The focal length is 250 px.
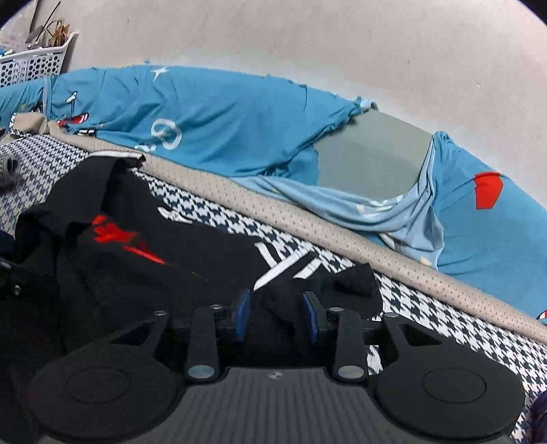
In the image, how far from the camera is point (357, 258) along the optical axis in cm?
27.6

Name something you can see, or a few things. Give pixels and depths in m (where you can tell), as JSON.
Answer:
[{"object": "white basket", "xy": [34, 65]}, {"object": "garment", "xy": [155, 245], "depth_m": 0.208}]

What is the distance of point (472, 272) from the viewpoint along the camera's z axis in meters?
0.262

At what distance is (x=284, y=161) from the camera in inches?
12.11

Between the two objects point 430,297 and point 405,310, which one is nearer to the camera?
point 405,310

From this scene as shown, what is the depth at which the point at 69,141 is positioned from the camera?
0.400 m

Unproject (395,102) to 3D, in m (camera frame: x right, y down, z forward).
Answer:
(0.183, -0.203, 0.315)

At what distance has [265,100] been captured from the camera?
30.9 cm

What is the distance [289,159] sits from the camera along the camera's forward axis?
308 mm

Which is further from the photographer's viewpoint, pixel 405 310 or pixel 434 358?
pixel 405 310

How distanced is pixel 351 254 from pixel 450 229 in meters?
0.137

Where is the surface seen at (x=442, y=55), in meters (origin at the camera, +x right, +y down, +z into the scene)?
(0.258, -0.278, 0.250)

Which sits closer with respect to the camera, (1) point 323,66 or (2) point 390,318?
(2) point 390,318

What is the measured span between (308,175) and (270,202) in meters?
0.060

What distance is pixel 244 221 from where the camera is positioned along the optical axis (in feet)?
0.972

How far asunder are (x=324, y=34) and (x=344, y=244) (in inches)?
13.08

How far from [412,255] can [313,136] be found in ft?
0.618

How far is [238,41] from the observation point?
357mm
